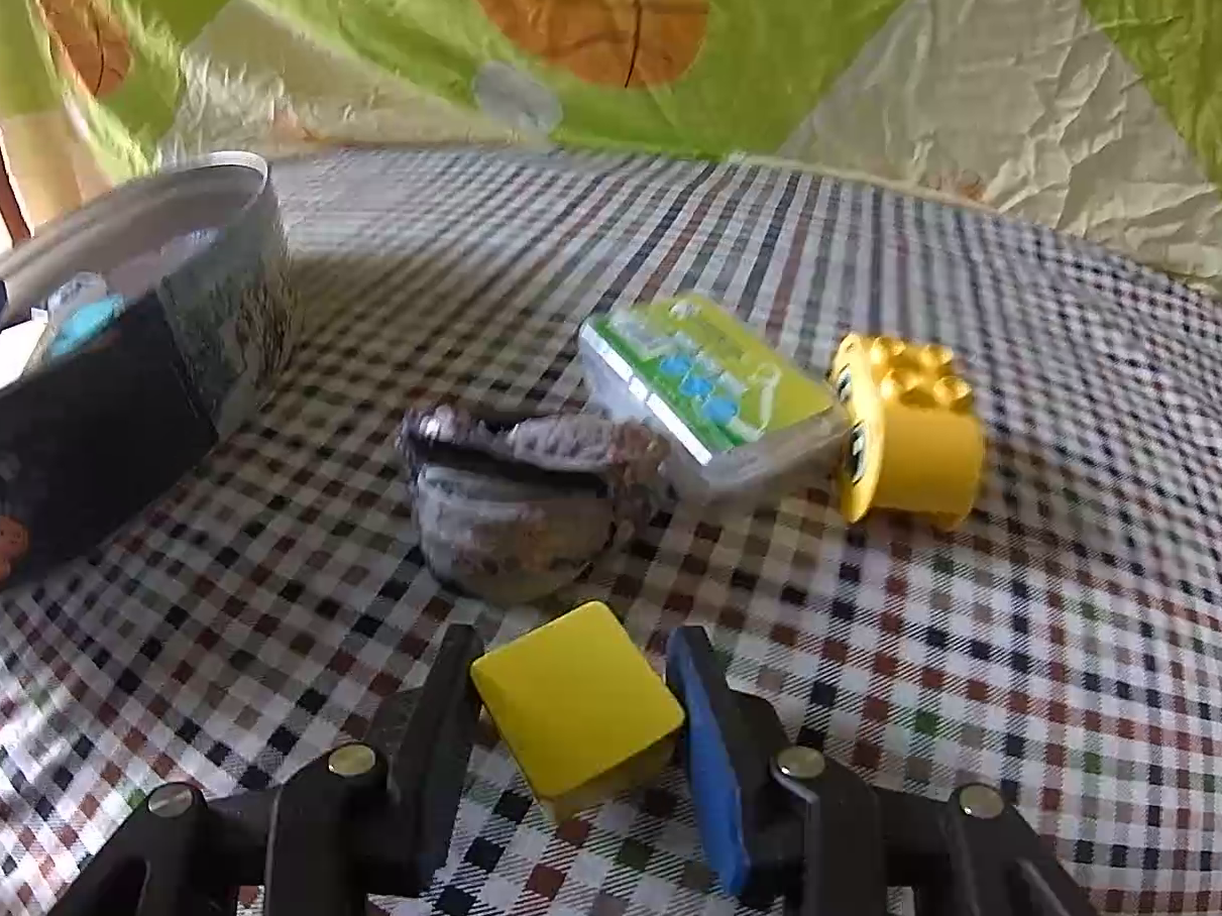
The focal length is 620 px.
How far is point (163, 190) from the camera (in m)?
0.289
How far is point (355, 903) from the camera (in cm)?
5.2
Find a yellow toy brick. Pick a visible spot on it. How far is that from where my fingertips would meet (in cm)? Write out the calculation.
Where the fingertips would meet: pixel (576, 653), depth ≈ 12.9 cm
Yellow toy brick: pixel (589, 723), depth ≈ 9.5 cm
Forward = object depth − fingertip depth = 9.5 − 12.9 = -3.4 cm
Right of the fingertips ≈ 0.2 cm
Down from the fingertips ≈ 0.2 cm
Straight-line distance = √(forward² + right² + down²) = √((-3.4)² + 0.2² + 0.2²) = 3.4 cm
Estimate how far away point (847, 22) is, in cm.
26.6
